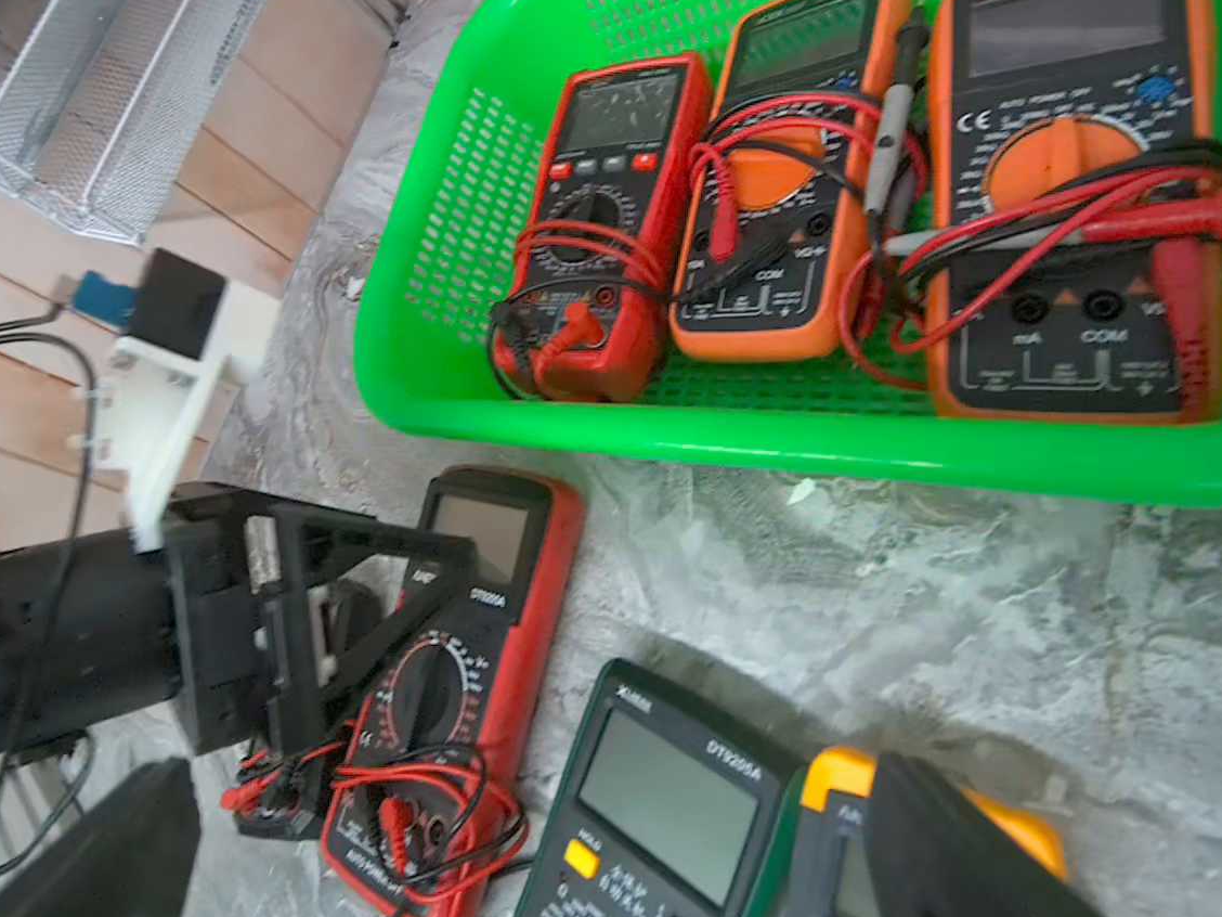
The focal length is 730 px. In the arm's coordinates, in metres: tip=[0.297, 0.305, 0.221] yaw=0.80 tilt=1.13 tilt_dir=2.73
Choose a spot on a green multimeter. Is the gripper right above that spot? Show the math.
Green multimeter: pixel (652, 830)
Spot straight below the gripper: (921, 842)
Error right in the image ≈ -0.084 m
Error up in the image ≈ 0.003 m
Image right, in the arm's axes = (cos(yaw), sin(yaw)) = (cos(0.80), sin(0.80)) = (0.697, 0.717)
Image up, in the arm's axes = (-sin(yaw), cos(yaw)) = (-0.717, 0.697)
Move = error right * image right + error up * image up = -0.084 * (0.697, 0.717) + 0.003 * (-0.717, 0.697) = (-0.061, -0.058) m
New position = tip + move = (0.297, 0.305) + (-0.061, -0.058) = (0.236, 0.247) m
Length of the move = sqrt((-0.061)^2 + (-0.058)^2) = 0.084 m
Lined up (within 0.02 m)? 0.084 >= 0.02, so no
